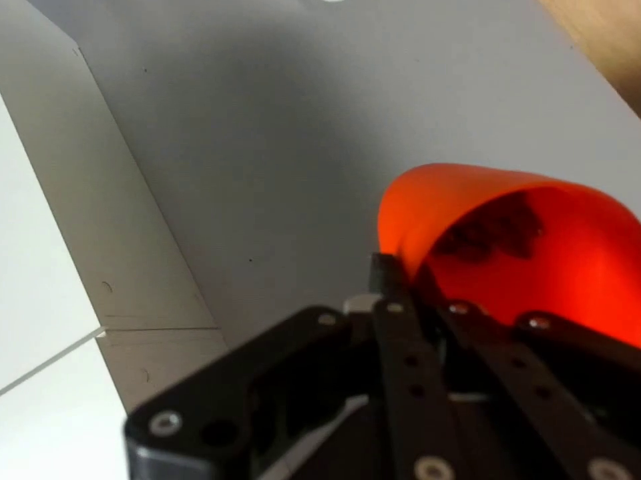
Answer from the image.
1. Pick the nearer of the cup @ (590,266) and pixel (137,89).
the cup @ (590,266)
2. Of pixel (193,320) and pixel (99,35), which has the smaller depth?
pixel (193,320)
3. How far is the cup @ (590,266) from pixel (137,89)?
83.4 centimetres
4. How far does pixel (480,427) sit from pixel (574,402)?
1.7 centimetres
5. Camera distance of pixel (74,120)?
68.2 centimetres
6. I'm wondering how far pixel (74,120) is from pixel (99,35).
29.0 centimetres
